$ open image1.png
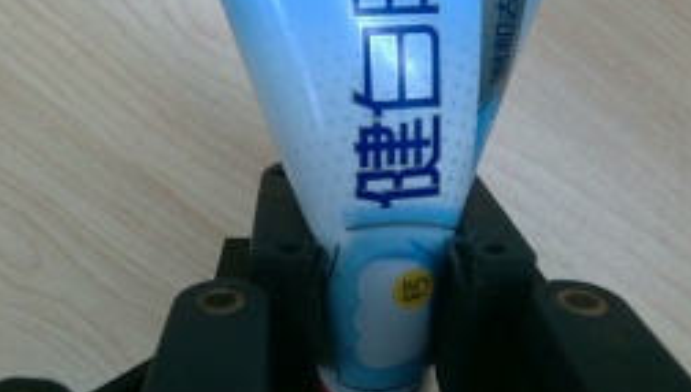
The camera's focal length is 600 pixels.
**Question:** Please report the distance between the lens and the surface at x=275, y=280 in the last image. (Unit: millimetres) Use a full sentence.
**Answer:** Along the camera's viewing axis, the surface at x=275, y=280 in the last image is 77 mm out.

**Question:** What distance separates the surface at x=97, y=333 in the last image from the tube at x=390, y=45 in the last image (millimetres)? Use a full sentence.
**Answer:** A straight line from the surface at x=97, y=333 in the last image to the tube at x=390, y=45 in the last image would be 162 mm long.

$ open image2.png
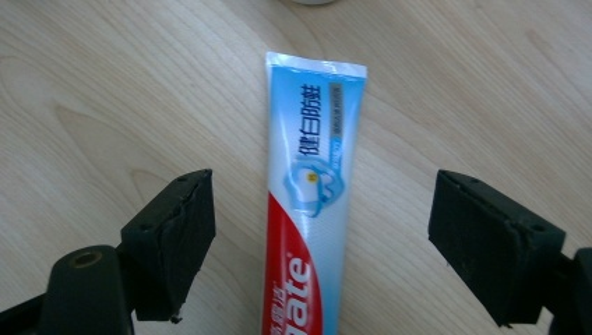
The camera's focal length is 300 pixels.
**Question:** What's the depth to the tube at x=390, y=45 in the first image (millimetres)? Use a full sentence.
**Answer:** The tube at x=390, y=45 in the first image has a depth from the camera of 70 mm.

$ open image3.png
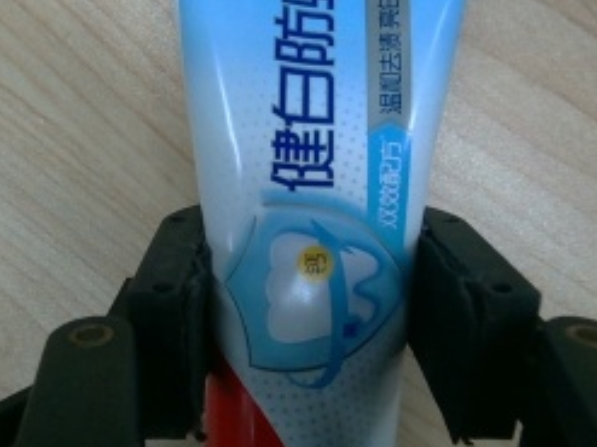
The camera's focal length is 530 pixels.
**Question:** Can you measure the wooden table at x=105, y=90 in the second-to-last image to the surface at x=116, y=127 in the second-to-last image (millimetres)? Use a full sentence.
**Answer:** The vector from the wooden table at x=105, y=90 in the second-to-last image to the surface at x=116, y=127 in the second-to-last image has a length of 23 mm.

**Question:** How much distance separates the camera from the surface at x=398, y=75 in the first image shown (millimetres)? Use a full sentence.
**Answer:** Looking through the camera, the surface at x=398, y=75 in the first image shown is about 72 mm away.

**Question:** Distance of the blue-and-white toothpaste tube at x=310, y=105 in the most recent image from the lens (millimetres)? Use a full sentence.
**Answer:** The estimated depth of the blue-and-white toothpaste tube at x=310, y=105 in the most recent image from the camera is 81 mm.

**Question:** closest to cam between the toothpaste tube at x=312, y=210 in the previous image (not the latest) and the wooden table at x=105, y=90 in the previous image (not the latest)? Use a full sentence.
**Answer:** Of the toothpaste tube at x=312, y=210 in the previous image (not the latest) and the wooden table at x=105, y=90 in the previous image (not the latest), nearest the camera position is the toothpaste tube.

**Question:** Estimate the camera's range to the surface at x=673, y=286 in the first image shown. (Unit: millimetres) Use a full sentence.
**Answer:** The camera is separated from the surface at x=673, y=286 in the first image shown by 199 mm.

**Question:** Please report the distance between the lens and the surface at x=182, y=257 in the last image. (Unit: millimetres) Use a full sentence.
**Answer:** The depth at the surface at x=182, y=257 in the last image is 75 mm.

